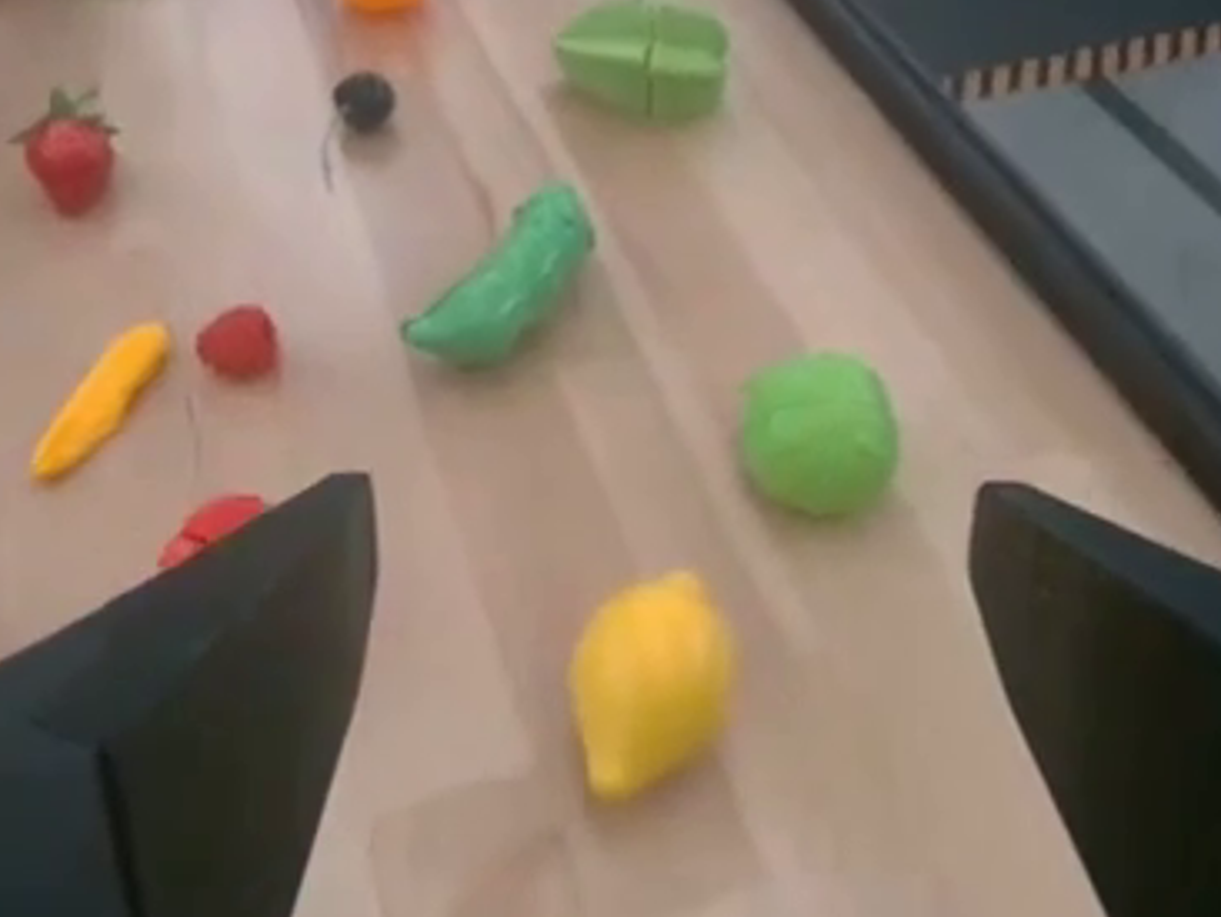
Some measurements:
To fit around the yellow lemon, the fingers should spread 0.042 m.
